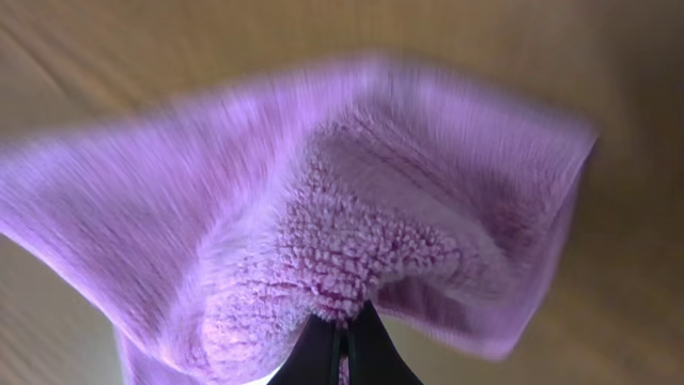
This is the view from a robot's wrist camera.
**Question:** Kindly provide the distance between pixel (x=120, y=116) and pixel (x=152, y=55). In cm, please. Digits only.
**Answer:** 4.4

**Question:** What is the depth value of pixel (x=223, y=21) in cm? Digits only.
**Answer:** 21.0

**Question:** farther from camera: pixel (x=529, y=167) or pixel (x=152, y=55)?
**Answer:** pixel (x=152, y=55)

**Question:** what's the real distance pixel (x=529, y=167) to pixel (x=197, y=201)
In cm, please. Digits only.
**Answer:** 18.1

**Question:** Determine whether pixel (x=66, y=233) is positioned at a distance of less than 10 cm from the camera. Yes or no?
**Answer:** no

